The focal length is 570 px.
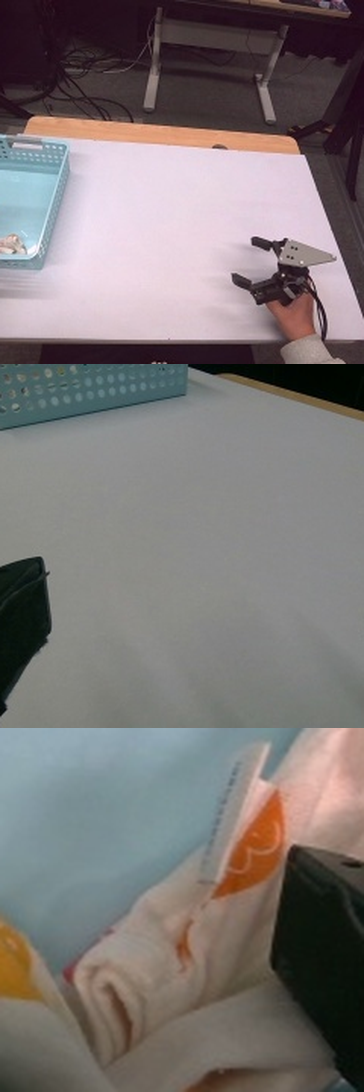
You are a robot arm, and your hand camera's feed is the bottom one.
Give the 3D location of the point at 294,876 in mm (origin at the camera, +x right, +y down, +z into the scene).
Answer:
(18, -5, 100)

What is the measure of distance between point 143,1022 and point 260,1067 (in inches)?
1.08

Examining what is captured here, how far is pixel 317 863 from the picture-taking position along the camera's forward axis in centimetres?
9.7

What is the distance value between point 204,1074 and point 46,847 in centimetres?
5.8

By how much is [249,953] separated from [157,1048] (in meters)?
0.03

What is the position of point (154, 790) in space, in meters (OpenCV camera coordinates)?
(-0.007, -0.026, 0.128)

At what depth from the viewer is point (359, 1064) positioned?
0.283 ft

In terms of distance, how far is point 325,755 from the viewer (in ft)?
0.38

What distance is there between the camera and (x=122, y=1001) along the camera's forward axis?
0.12m

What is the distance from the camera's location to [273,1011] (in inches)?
4.04

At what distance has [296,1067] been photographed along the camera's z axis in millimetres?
98

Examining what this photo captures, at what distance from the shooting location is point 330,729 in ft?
0.37

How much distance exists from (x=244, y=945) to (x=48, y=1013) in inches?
1.60

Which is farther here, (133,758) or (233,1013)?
(133,758)

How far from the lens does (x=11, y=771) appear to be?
11.9cm

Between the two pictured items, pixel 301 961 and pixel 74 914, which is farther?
pixel 74 914

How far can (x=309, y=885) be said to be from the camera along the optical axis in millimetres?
96

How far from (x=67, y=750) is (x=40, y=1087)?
70mm

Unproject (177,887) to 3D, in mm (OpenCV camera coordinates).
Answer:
(-1, -5, 120)
